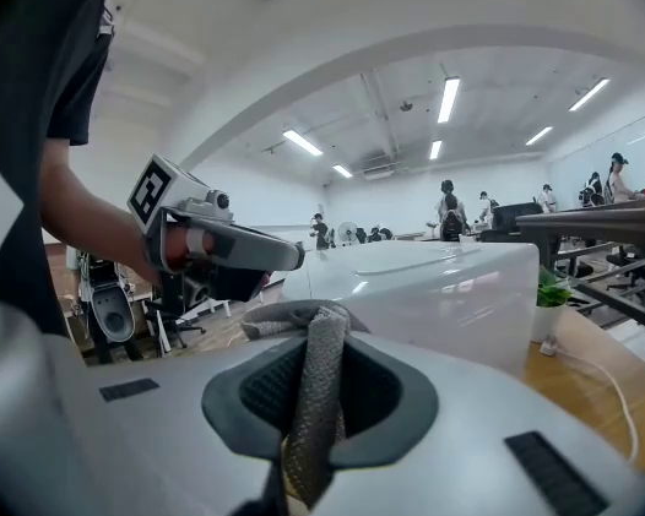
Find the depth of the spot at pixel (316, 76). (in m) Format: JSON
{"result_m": 0.91}
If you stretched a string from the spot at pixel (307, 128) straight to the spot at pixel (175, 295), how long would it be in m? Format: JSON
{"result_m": 4.29}
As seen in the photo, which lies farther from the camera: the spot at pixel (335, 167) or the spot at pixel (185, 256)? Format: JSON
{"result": "spot at pixel (335, 167)"}
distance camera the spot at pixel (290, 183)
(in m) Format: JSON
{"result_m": 5.00}
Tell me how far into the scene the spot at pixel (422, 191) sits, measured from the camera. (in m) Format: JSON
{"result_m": 5.01}
